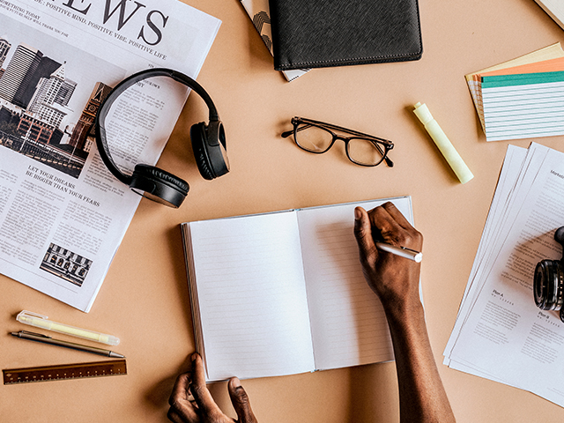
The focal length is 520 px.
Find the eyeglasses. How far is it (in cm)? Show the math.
Position in the image: (328, 137)
Opposite edges: (283, 132), (393, 162)
Size in pixels = √((393 − 283)² + (162 − 132)²) = 114 px
True size ≈ 14.3 cm
Depth = focal length × true size ÷ size in pixels = 520 × 14.3 ÷ 114 = 65.2 cm
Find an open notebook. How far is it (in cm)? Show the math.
Position in the image: (283, 292)
Opposite edges: (189, 290), (376, 297)
Size in pixels = √((376 − 189)² + (297 − 290)²) = 187 px
True size ≈ 23.0 cm
Depth = focal length × true size ÷ size in pixels = 520 × 23.0 ÷ 187 = 64.0 cm
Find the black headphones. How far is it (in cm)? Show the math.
Position in the image: (198, 137)
Opposite edges: (101, 105), (219, 175)
Size in pixels = √((219 − 101)² + (175 − 105)²) = 137 px
True size ≈ 15.5 cm
Depth = focal length × true size ÷ size in pixels = 520 × 15.5 ÷ 137 = 58.8 cm
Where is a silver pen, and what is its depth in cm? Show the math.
Position in the image: (64, 344)
Opposite edges: (11, 332), (124, 357)
Size in pixels = √((124 − 11)² + (357 − 332)²) = 116 px
True size ≈ 14.3 cm
Depth = focal length × true size ÷ size in pixels = 520 × 14.3 ÷ 116 = 64.1 cm
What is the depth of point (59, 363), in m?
0.643
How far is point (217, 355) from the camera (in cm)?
63.6
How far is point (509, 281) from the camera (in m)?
0.662
